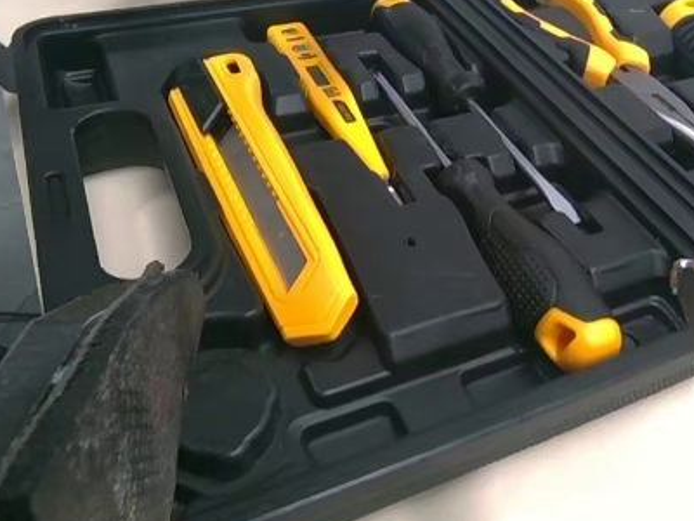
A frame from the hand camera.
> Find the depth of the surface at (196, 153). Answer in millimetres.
Close to 232 millimetres.
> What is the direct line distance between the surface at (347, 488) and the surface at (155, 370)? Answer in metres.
Estimated: 0.08 metres.
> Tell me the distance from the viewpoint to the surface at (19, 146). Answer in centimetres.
Roughly 24 centimetres from the viewpoint.
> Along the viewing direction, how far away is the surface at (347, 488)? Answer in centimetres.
It's 15 centimetres away.
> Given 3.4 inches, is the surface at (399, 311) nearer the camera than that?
No.
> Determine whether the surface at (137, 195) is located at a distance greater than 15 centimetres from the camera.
Yes.
